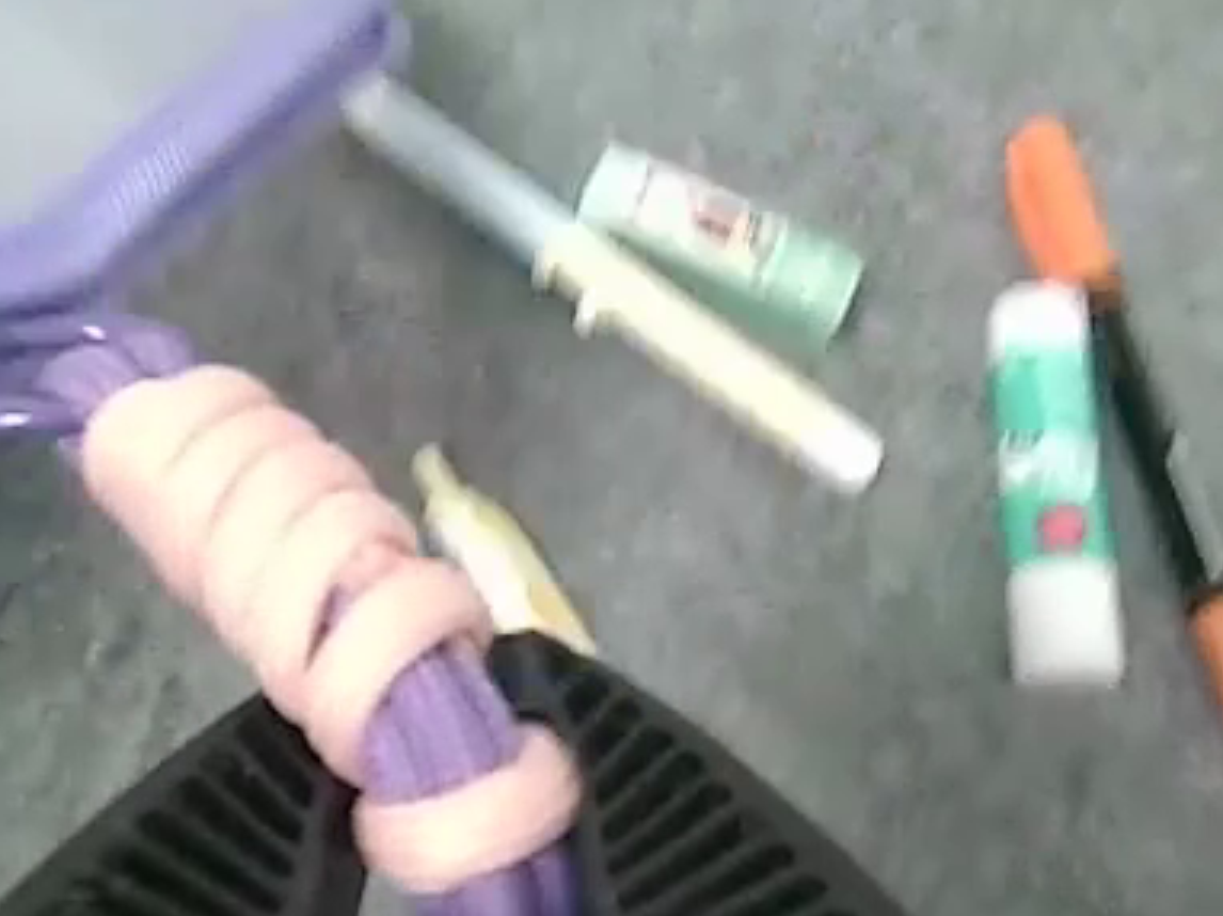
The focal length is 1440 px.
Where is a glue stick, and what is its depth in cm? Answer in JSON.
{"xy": [1038, 334], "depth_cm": 29.7}
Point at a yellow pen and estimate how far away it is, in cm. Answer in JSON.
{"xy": [475, 533], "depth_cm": 27.2}
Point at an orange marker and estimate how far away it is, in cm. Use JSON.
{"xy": [1061, 229], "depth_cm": 31.8}
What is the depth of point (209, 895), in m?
0.094
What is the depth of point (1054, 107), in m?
0.343
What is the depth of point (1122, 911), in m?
0.266
